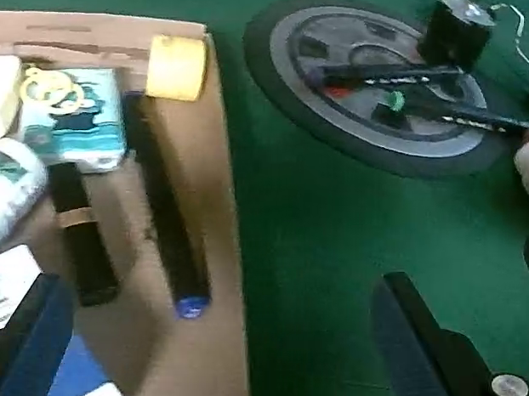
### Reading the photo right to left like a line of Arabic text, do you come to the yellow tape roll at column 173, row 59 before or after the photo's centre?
after

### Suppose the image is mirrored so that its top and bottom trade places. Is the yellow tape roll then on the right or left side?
left

